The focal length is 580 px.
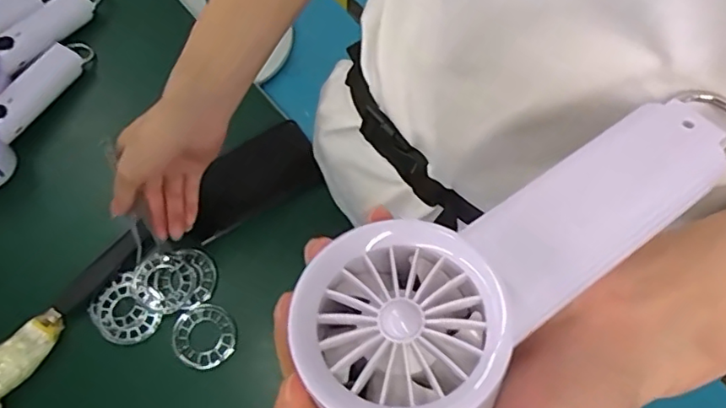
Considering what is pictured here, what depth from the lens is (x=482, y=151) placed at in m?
0.298

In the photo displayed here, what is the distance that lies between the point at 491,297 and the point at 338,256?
0.153 feet

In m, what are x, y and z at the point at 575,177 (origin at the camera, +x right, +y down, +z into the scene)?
(0.077, -0.010, 0.208)

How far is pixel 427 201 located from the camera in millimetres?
389

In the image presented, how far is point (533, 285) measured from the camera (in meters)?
0.181

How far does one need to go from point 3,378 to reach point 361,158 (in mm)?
382

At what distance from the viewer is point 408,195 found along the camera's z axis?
15.68 inches

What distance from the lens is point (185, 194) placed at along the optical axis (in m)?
0.537

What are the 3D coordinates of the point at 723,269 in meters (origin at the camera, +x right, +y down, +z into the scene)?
(0.131, 0.024, 0.209)

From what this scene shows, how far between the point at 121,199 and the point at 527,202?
0.402 metres

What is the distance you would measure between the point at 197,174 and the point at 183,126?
95mm

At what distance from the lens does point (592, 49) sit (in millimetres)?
231

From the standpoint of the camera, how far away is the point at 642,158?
207 mm

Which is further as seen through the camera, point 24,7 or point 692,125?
point 24,7

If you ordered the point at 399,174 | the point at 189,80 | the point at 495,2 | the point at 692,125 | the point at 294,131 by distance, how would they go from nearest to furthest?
the point at 692,125 → the point at 495,2 → the point at 399,174 → the point at 189,80 → the point at 294,131

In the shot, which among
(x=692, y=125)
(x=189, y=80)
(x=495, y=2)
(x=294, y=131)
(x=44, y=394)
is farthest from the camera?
(x=294, y=131)

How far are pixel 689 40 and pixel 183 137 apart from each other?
0.362 metres

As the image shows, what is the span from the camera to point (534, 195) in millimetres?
205

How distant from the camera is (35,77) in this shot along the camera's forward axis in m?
0.628

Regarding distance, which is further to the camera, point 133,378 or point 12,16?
point 12,16

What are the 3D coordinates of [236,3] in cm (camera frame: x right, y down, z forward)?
(-9.0, -14.4, 41.3)

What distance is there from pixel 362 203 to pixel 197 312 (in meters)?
0.236

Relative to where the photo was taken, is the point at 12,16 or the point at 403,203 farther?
the point at 12,16
